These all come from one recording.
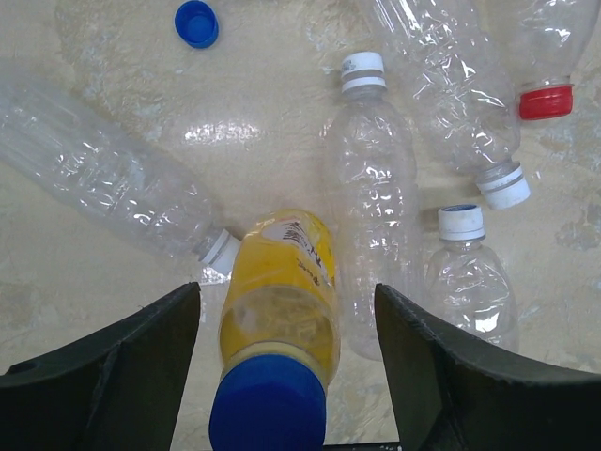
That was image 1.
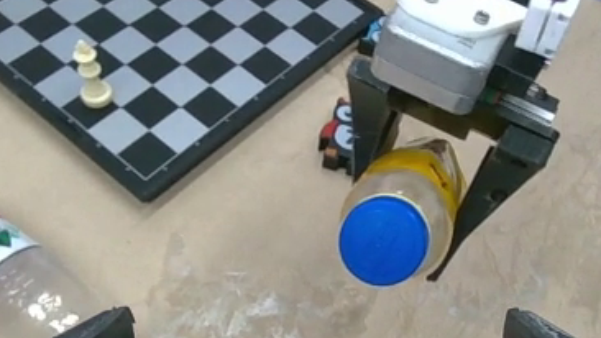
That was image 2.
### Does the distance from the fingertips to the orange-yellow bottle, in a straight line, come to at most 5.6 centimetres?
No.

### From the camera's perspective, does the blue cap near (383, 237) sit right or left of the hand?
right

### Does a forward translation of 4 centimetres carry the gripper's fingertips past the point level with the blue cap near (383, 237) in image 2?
No.

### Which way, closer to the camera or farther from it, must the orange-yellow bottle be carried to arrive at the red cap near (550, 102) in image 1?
farther

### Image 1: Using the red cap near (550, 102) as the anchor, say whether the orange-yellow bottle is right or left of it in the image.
left

